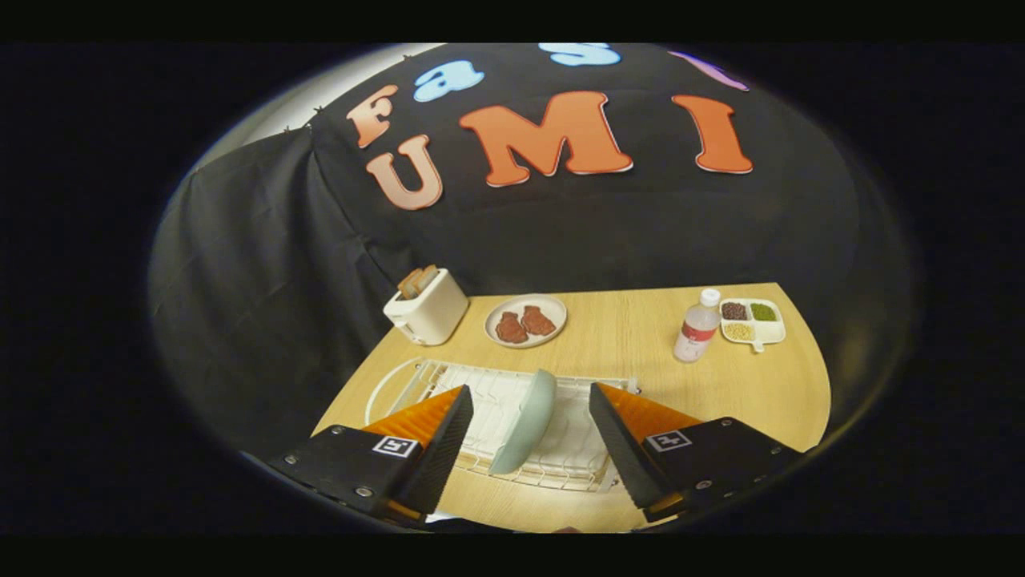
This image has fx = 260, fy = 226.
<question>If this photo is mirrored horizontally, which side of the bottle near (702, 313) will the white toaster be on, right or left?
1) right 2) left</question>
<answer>1) right</answer>
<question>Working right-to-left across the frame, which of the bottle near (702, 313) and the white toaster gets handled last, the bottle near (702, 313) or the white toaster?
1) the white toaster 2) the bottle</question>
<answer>1) the white toaster</answer>
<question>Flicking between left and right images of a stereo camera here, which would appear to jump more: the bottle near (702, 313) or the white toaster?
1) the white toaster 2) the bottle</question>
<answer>2) the bottle</answer>
